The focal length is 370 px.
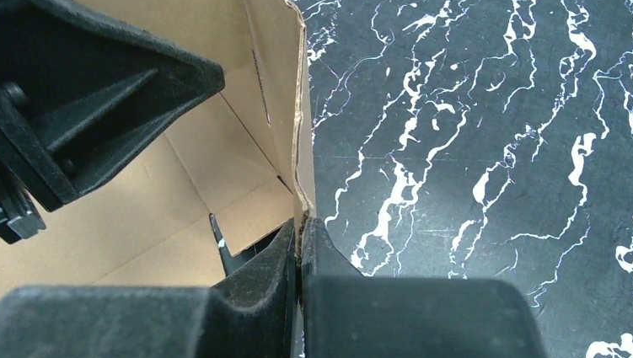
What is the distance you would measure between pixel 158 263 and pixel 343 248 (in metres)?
0.13

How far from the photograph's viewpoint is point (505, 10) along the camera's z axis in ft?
1.17

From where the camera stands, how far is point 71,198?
0.12m

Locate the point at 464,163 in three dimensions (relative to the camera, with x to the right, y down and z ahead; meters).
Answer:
(0.115, -0.012, 0.280)

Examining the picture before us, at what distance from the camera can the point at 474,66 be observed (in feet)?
1.06

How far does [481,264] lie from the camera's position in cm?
24.3

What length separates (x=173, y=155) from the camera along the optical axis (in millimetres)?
300

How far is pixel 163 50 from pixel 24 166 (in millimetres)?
57

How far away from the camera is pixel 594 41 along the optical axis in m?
0.33

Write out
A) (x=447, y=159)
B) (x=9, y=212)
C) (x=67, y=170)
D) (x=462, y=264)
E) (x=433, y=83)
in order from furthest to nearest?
(x=433, y=83)
(x=447, y=159)
(x=462, y=264)
(x=67, y=170)
(x=9, y=212)

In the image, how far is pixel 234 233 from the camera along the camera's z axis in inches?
10.40

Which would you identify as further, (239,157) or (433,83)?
(433,83)

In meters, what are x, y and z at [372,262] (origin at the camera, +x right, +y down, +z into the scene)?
(0.038, 0.057, 0.249)

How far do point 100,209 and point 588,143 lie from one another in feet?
1.25

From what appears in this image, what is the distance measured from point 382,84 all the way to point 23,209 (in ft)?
0.90

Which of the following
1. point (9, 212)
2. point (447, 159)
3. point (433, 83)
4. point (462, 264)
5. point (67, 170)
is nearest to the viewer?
point (9, 212)

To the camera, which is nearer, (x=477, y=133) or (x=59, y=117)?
(x=59, y=117)

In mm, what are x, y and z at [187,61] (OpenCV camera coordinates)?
(-49, -45, 141)

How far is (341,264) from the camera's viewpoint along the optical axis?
9.4 cm

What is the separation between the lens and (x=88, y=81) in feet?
0.38

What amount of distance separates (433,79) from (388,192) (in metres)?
0.12

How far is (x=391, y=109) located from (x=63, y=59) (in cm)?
24.6

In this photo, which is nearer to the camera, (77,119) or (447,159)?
(77,119)
